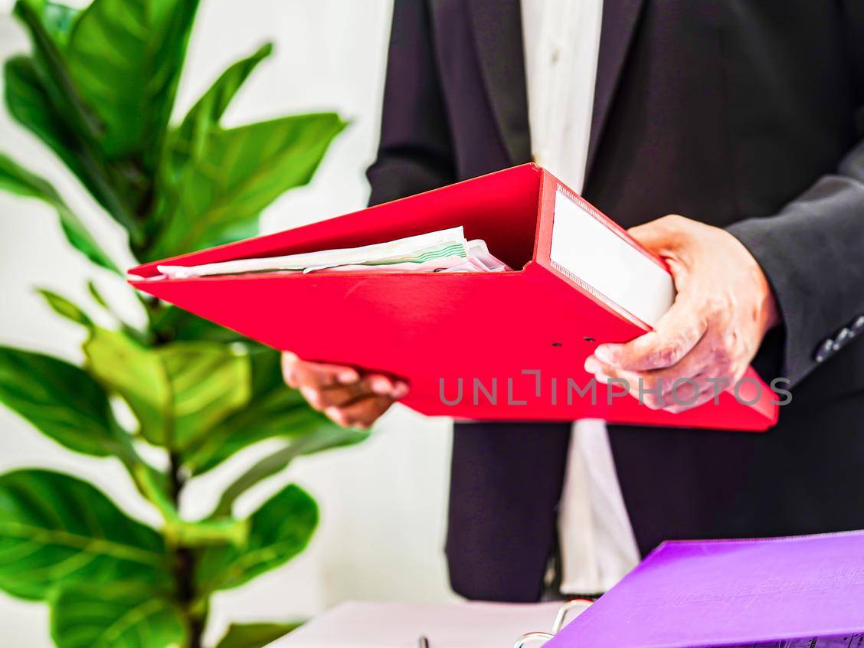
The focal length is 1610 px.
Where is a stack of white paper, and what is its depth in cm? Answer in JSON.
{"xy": [363, 259], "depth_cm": 83.6}
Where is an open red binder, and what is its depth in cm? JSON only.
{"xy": [467, 312], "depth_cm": 88.1}
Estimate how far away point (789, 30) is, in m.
1.188
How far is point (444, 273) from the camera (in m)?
0.806
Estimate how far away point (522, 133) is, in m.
1.245
